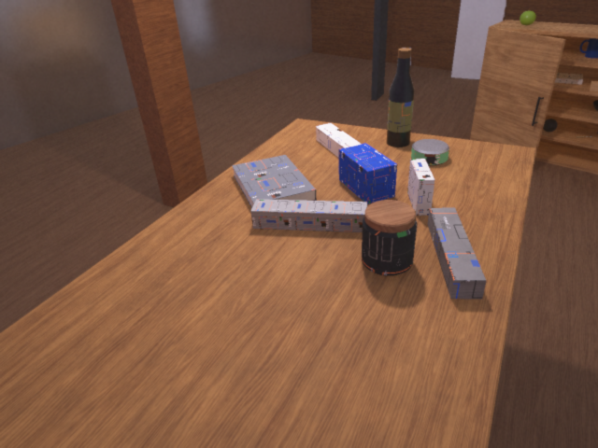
**I'm checking: the box at <420, 187> further than 30 centimetres from the camera?**
Yep

**Say which is nearer to the lens: the jar at <389, 237> or the point at <409, 195>.**
The jar at <389, 237>

**Distance of the bottle at <401, 103> from the lens in cm? Round it.**
106 centimetres

**How far is the point at <310, 193> from where the picture was taken in cm? Round it.**
91 centimetres

**Camera distance of the point at <226, 153> in cm? Round it.**
281 centimetres

**Find the distance between the point at <496, 246> and the camera. Report lengths in cm. Round it.**
75 centimetres

